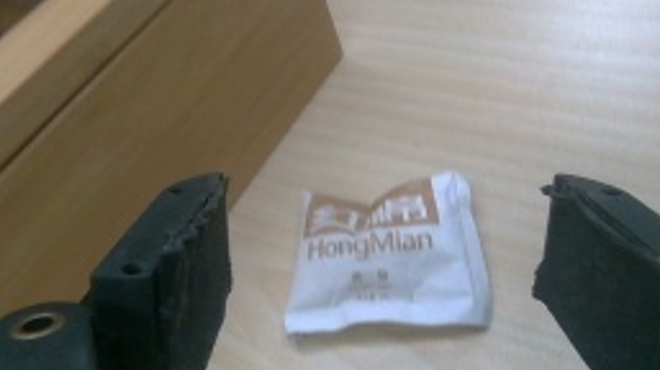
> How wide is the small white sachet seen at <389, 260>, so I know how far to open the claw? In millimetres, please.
53
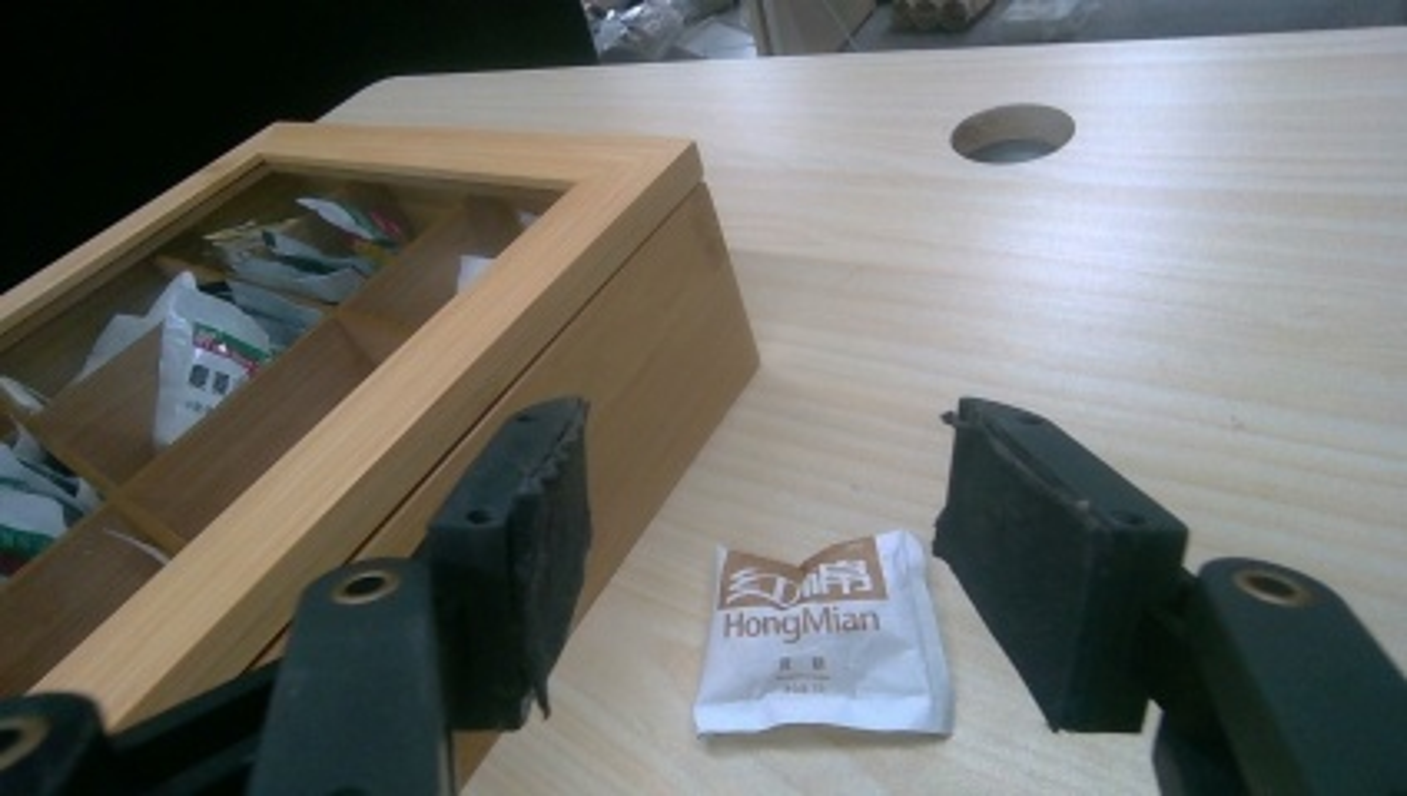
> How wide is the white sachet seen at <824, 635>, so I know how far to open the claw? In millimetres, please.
53
